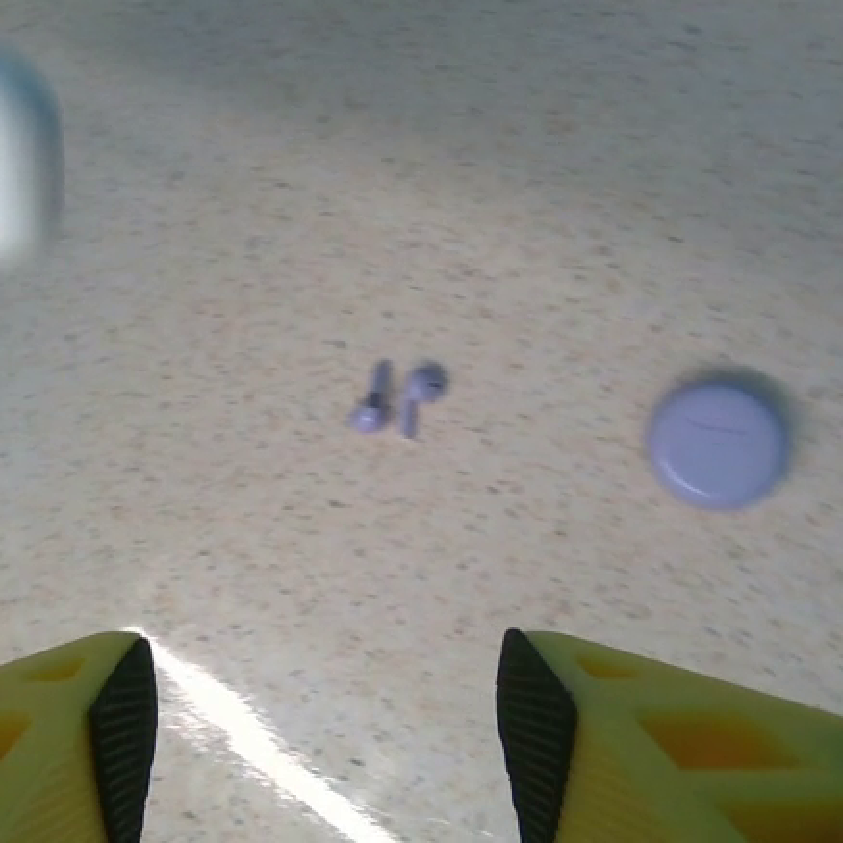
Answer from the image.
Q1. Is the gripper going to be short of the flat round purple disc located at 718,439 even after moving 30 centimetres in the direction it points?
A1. no

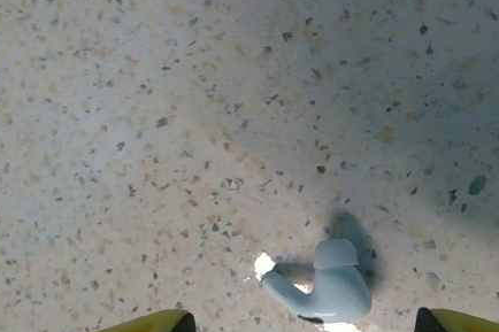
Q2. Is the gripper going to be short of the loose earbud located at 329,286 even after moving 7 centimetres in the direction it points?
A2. no

